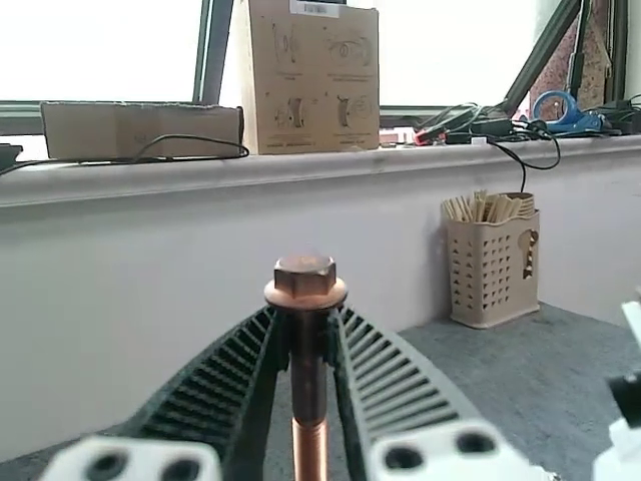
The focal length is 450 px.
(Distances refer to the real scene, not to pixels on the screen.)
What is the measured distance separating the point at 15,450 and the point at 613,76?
162.9 centimetres

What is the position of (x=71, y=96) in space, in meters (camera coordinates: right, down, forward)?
(-0.420, -0.244, 0.764)

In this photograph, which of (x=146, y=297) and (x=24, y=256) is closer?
(x=24, y=256)

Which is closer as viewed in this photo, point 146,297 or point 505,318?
point 146,297

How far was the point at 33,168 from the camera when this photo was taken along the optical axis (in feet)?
1.34

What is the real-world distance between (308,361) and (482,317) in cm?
62.7

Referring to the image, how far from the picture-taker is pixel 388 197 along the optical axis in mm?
651

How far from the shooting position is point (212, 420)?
0.282ft

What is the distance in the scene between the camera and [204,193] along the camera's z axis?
503mm

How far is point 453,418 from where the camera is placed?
0.08m

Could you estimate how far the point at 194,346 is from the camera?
516mm

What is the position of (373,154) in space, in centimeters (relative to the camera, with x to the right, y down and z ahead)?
(7.1, -11.7, 61.3)

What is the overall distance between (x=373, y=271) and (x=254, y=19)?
361 millimetres

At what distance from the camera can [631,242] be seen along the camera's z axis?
1053mm

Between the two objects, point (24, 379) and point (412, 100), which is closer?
point (24, 379)

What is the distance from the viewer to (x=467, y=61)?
1.23m

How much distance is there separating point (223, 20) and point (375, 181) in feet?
1.55

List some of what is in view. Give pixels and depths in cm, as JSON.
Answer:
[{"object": "upright bolt", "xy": [304, 280], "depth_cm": 12.1}]
